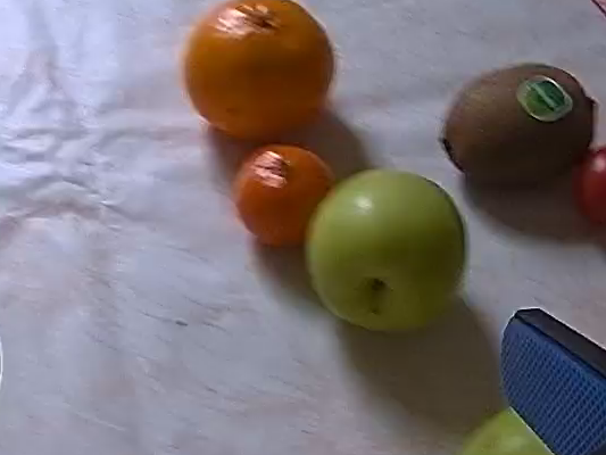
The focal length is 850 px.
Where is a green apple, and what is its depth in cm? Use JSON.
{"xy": [385, 242], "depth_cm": 26.2}
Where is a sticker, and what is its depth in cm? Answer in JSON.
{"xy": [544, 98], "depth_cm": 31.9}
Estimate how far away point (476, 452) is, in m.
0.22
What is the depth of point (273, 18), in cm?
32.8
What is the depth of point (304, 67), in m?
0.33
